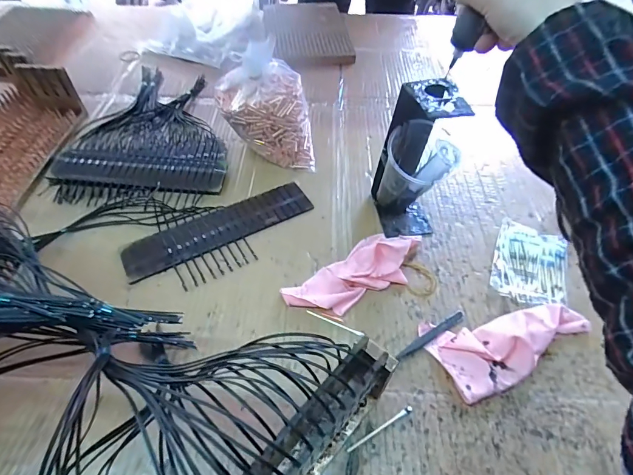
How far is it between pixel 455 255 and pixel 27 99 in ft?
2.650

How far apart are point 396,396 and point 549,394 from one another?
16.3 cm

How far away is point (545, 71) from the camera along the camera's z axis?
234mm

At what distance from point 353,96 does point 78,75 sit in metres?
0.692

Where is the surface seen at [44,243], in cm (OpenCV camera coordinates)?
(-36.7, 0.8, 49.2)

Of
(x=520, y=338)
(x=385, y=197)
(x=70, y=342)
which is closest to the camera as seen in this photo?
(x=70, y=342)

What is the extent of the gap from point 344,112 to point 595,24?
529 mm

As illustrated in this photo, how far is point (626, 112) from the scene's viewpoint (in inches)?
8.07

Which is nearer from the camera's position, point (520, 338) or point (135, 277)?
point (520, 338)

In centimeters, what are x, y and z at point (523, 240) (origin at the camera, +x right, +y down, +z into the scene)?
(28.2, 0.4, 49.8)

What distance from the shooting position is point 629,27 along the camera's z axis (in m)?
0.228

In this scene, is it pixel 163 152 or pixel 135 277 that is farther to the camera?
pixel 163 152

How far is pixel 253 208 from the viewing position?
1.794 ft

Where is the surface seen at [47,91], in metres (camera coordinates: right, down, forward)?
(-0.477, -0.258, 0.647)

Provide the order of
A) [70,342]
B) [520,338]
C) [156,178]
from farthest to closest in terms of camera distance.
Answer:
1. [156,178]
2. [520,338]
3. [70,342]

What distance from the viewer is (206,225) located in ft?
1.717

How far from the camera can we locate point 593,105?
21.5 centimetres

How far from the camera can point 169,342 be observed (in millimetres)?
399

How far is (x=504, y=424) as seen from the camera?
1.210ft

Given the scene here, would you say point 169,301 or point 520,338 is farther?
point 169,301

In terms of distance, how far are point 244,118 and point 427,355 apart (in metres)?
0.402

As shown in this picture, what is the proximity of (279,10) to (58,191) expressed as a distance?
2.439ft

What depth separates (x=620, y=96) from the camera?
203 mm
